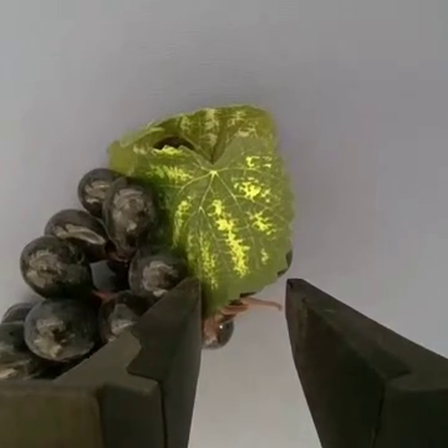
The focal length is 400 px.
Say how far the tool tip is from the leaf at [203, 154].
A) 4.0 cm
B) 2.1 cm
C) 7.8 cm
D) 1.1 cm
A

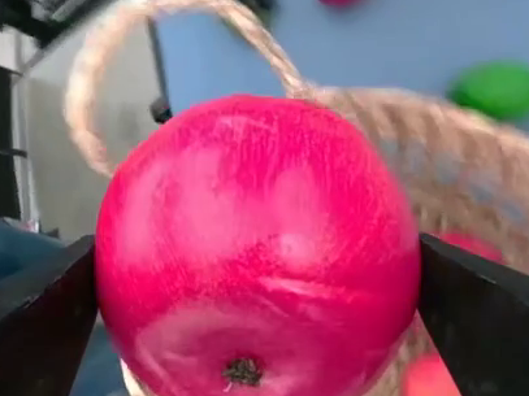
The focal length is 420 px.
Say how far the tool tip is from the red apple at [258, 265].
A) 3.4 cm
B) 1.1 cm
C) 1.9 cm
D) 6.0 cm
A

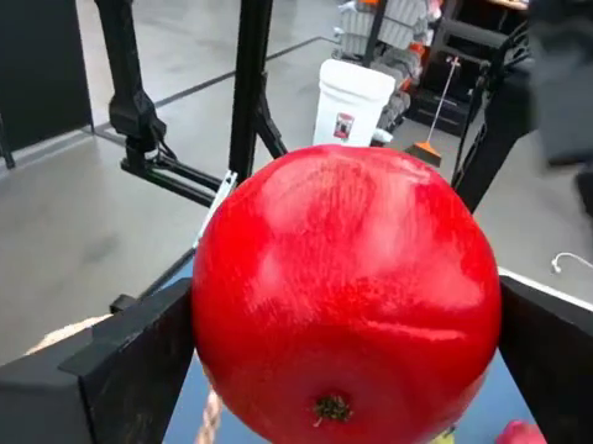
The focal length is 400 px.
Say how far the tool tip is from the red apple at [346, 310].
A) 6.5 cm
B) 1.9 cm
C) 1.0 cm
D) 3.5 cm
D

